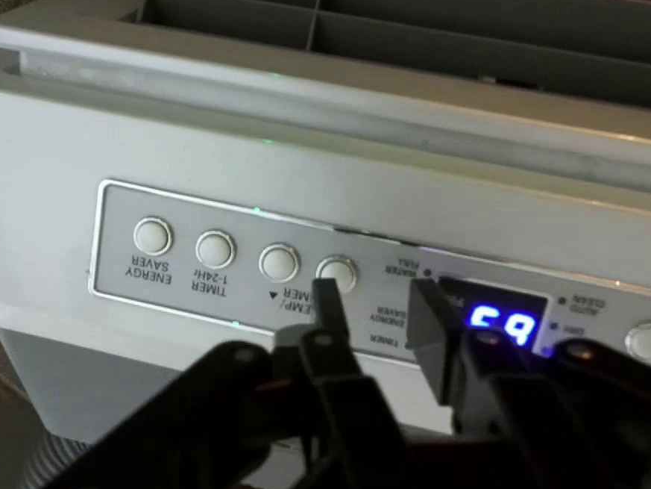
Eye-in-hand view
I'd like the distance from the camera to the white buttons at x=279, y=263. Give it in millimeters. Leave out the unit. 211
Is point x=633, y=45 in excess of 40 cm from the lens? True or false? False
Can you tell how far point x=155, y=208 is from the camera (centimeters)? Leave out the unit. 21.0
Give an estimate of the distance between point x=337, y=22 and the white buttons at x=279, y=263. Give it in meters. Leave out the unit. 0.115
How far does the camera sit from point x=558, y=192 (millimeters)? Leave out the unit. 202
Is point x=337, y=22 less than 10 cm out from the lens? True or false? False
